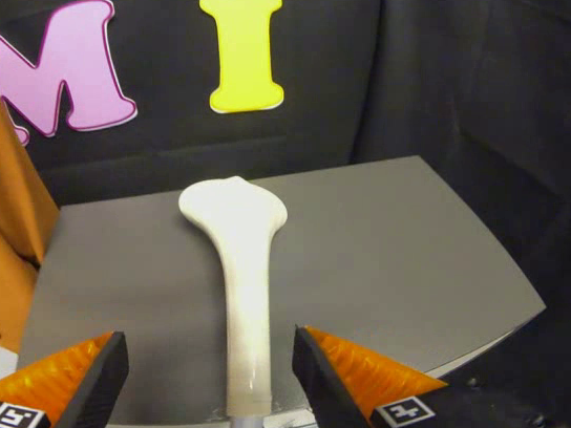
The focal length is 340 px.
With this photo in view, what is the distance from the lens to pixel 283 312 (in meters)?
0.29

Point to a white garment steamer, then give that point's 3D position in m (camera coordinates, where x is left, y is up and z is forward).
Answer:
(240,277), at (0.035, -0.060, 0.277)

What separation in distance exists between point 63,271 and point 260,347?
0.772 feet

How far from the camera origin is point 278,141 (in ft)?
2.74

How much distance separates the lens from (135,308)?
0.28 m

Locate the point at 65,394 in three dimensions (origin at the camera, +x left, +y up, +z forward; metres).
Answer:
(0.065, -0.070, 0.079)

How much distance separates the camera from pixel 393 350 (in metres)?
0.26

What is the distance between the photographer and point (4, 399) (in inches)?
2.52

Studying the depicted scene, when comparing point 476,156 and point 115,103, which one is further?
point 476,156

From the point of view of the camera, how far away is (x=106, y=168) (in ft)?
2.26

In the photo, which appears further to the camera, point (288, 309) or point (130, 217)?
point (130, 217)

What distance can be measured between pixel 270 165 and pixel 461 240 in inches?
23.74

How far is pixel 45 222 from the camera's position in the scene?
0.33 metres

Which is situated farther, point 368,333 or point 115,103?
point 115,103

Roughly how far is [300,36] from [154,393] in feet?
2.50

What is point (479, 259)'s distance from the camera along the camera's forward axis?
33.1 cm

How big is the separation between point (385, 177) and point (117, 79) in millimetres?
533

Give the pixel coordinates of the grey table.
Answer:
(413, 261)

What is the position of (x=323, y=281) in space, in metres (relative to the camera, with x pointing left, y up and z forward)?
(-0.038, -0.073, 0.319)
